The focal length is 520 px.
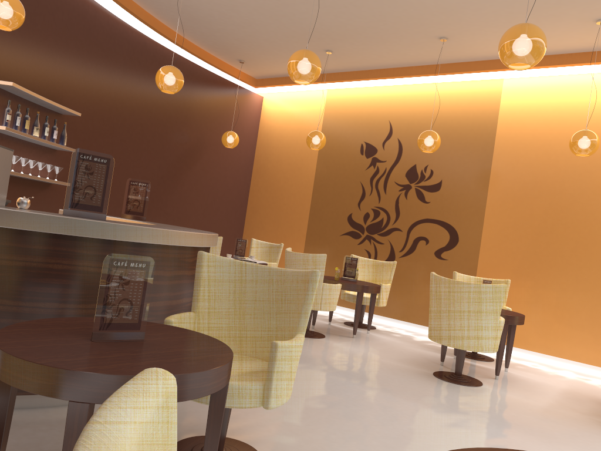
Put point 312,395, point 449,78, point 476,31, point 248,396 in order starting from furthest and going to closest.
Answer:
point 449,78, point 476,31, point 312,395, point 248,396

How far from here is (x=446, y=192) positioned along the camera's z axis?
791cm

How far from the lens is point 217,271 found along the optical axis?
9.83 feet

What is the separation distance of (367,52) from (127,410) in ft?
25.5

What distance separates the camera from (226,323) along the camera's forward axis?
2.99 metres

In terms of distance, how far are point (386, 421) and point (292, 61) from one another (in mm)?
2931

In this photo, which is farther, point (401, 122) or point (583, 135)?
point (401, 122)

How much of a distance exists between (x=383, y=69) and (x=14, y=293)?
6778 millimetres

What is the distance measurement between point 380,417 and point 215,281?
1618 millimetres

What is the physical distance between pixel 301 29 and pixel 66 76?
3129 millimetres

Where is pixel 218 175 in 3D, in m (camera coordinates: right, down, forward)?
(-1.50, -0.91, 9.55)

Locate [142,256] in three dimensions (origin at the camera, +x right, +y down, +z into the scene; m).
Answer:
(-0.63, 0.12, 2.06)

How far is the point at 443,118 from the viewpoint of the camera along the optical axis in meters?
8.06

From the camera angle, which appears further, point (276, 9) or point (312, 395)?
point (276, 9)

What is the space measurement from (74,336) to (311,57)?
317cm

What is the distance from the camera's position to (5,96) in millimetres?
5461

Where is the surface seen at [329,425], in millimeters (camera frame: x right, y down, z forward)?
(188, 1291, 3363)

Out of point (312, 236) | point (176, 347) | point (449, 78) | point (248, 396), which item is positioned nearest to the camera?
point (176, 347)

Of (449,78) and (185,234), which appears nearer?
(185,234)

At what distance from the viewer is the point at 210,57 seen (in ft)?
28.9

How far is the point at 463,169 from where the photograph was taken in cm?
780

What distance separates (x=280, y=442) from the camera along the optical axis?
2973 mm

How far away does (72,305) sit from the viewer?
2994 mm
